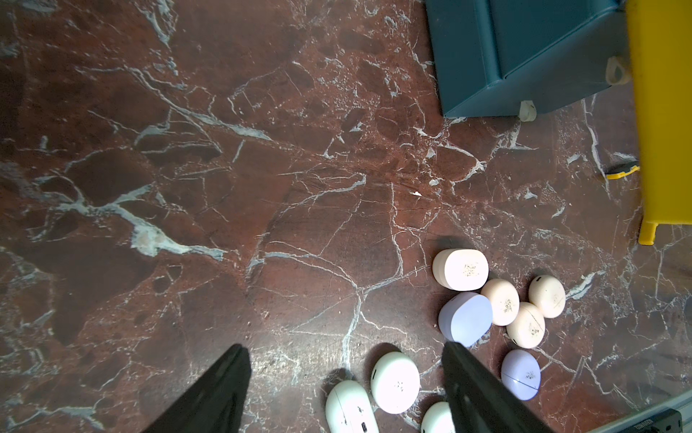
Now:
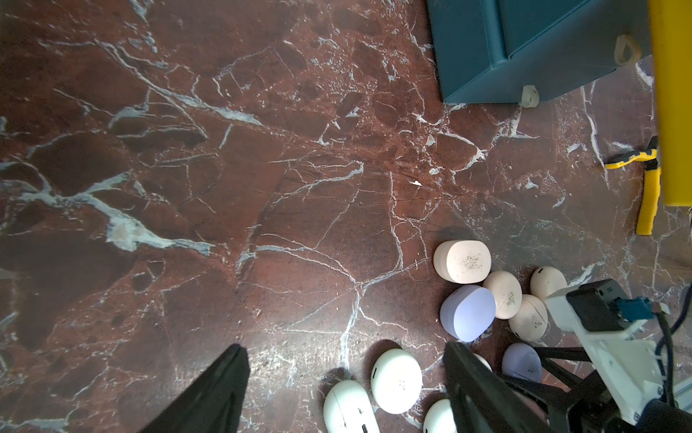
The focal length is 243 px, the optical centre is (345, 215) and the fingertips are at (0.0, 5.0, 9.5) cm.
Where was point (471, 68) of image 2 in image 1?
[469, 85]
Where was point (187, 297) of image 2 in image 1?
[202, 299]
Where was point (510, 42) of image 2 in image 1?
[505, 64]
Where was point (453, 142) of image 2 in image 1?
[453, 154]
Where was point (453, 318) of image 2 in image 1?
[451, 323]
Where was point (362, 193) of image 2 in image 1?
[364, 203]
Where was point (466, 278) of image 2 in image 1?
[464, 285]
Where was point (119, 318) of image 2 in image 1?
[141, 317]
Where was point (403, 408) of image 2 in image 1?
[401, 408]
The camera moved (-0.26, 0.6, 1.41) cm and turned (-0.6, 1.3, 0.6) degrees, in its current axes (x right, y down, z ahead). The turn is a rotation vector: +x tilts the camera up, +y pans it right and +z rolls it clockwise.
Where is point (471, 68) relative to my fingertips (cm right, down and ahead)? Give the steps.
Same point in image 1: (469, 85)
Lens distortion: small
Corrected for the turn = (469, 85) rotated by (0.6, -1.3, -0.6) degrees = (461, 82)
Disparity in y = 82 - 68 = 14 px
Pixels from centre = 82 - 215 = -133 px
Depth = (focal length * move down - pixels from centre * move ahead) / disparity = (243 * 0.6 - (-133) * 1.41) / 14 = (145.8 - (-187.53)) / 14 = 333.33 / 14 = 23.8 cm
Right of the camera ≈ 12.4 cm
Down from the camera ≈ -13.5 cm
From the fingertips = (right, down, depth) - fingertips = (12.4, -13.5, 23.8) - (0.0, 5.0, 9.5) = (12.4, -18.5, 14.3) cm
Between the fingers? no
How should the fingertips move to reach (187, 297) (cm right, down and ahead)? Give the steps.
Same point in image 1: (202, 299)
Lens distortion: small
Corrected for the turn = (202, 299) rotated by (0.6, -1.3, -0.6) degrees = (196, 299)
Disparity in x = 196 - 187 = 9 px, too small to triangulate
Depth ≈ 18.1 cm
Right of the camera ≈ -11.8 cm
Down from the camera ≈ 5.7 cm
From the fingertips = (right, down, depth) - fingertips = (-11.8, 5.7, 18.1) - (0.0, 5.0, 9.5) = (-11.8, 0.7, 8.6) cm
Between the fingers? no
